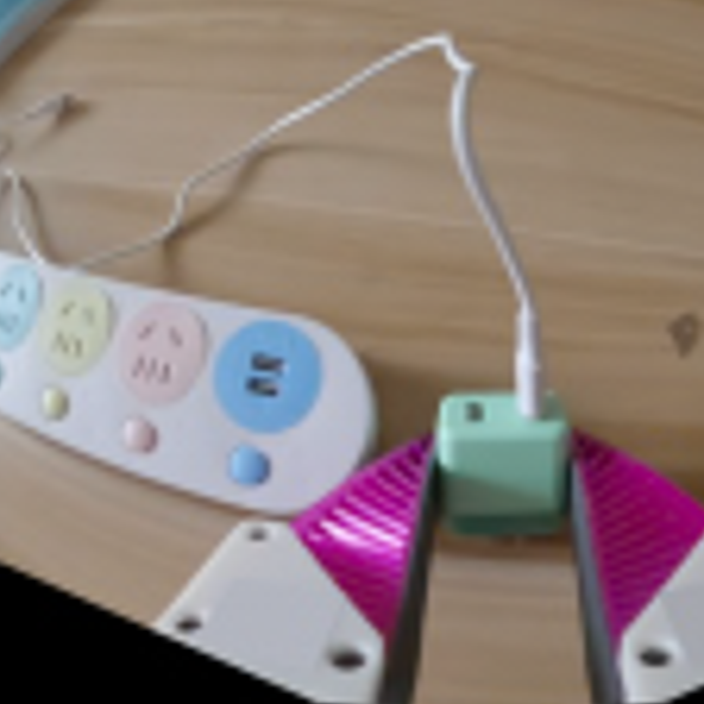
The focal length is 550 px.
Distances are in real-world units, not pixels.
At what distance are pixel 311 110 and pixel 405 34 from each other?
0.290ft

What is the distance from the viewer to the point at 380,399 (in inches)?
8.69

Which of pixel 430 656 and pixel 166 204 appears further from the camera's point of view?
pixel 166 204

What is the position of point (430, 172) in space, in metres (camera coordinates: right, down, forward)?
(0.036, -0.085, 0.250)

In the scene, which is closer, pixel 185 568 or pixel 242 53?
pixel 185 568

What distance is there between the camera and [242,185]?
26.2cm

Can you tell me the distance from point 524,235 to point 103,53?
309mm

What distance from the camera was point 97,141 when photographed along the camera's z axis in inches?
11.26

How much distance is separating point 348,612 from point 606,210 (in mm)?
220

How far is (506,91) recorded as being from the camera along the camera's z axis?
0.262 metres

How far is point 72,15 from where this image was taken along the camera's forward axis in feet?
1.114

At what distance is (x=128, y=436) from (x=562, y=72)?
0.935ft

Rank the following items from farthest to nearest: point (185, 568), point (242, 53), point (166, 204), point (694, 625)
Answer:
point (242, 53), point (166, 204), point (185, 568), point (694, 625)

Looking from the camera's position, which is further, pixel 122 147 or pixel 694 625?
pixel 122 147

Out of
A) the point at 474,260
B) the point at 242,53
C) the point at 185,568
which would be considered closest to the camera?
the point at 185,568

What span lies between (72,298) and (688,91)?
34.4 centimetres

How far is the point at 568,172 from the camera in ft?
0.792

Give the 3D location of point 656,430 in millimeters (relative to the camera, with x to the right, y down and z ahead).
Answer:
(120, 37, 199)

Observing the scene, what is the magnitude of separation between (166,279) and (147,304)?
1.67 inches

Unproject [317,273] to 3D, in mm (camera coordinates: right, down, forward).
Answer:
(-16, -34, 241)

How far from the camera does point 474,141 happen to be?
9.99 inches

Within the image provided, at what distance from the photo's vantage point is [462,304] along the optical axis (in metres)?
0.228

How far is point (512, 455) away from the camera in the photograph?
135 mm
